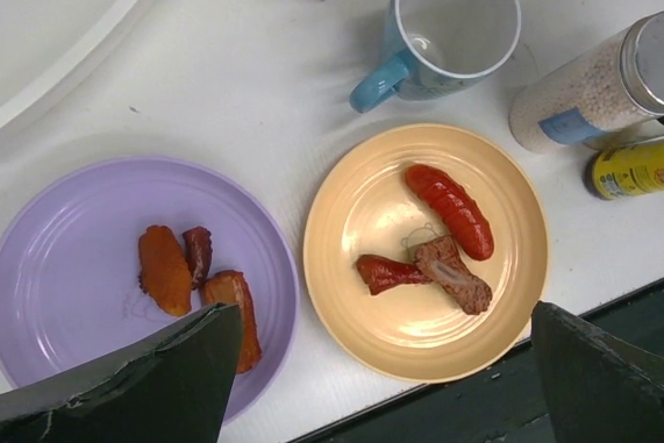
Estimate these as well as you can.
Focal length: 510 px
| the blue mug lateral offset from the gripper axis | 0.046 m to the right |
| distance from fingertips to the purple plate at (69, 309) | 0.295 m |
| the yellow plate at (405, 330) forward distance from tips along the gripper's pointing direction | 0.128 m |
